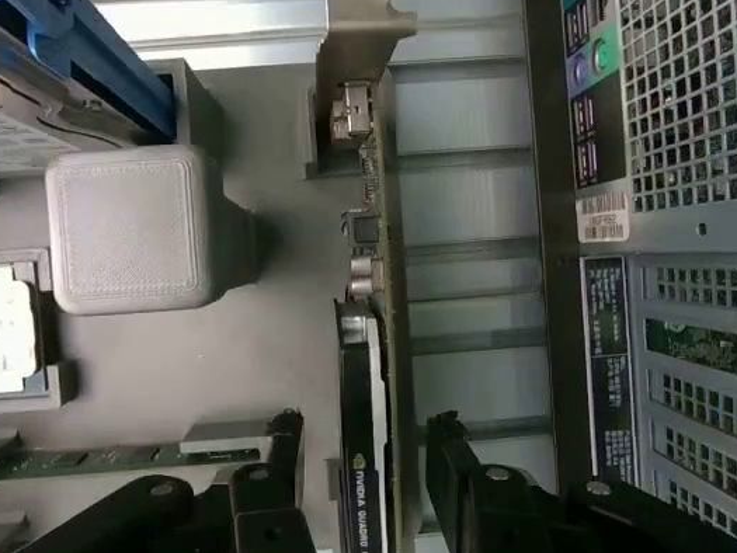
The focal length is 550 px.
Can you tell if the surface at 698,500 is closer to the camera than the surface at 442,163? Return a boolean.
true
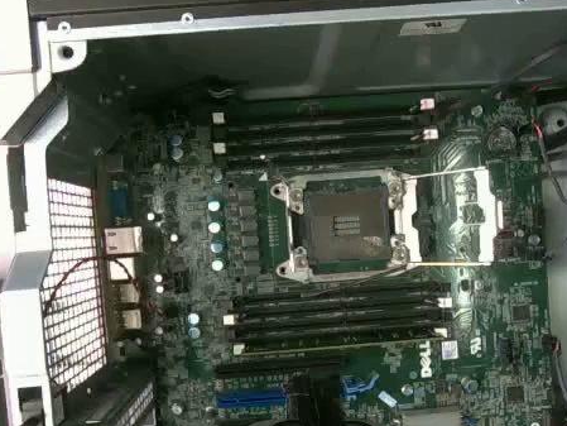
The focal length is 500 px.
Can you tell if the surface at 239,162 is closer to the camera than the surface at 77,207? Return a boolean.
false
